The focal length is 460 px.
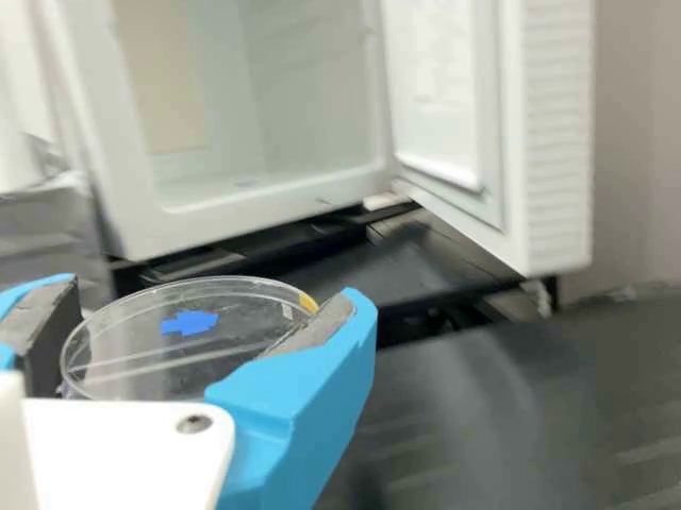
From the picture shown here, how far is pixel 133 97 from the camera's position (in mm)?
374

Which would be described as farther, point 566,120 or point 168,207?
point 168,207

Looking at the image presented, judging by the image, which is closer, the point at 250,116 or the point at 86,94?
the point at 86,94

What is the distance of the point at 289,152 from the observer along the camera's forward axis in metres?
0.713

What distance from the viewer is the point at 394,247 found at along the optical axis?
0.472 m

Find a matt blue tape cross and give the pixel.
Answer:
(188,322)

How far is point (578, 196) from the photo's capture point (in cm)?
25.6

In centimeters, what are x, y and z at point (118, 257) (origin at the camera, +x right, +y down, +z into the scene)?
(-19.3, 0.3, 39.9)

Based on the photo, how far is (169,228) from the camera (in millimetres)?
402

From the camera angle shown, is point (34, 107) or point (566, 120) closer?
point (566, 120)

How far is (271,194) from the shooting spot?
1.532 feet

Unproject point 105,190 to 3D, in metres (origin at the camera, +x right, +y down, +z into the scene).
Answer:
(-0.190, -0.051, 0.372)

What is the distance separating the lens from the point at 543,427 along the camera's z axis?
193 mm

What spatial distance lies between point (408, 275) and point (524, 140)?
0.166m

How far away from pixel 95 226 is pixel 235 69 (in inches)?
17.89

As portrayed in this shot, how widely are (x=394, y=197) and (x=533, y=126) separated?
35.4 centimetres

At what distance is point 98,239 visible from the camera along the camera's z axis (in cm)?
35.9

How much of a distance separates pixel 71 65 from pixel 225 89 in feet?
1.278
